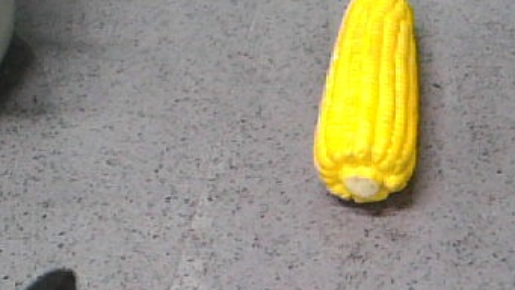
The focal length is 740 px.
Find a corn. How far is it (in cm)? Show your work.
Pixel: (369, 91)
Edges: (323, 89), (419, 89)
Span in pixels = 419 - 323 = 96 px
Real span ≈ 5.1 cm
Distance = focal length × real span / span in pixels = 740 × 5.1 / 96 = 39.3 cm
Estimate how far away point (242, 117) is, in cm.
43.4
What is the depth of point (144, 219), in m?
0.380
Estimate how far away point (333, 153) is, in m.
0.354
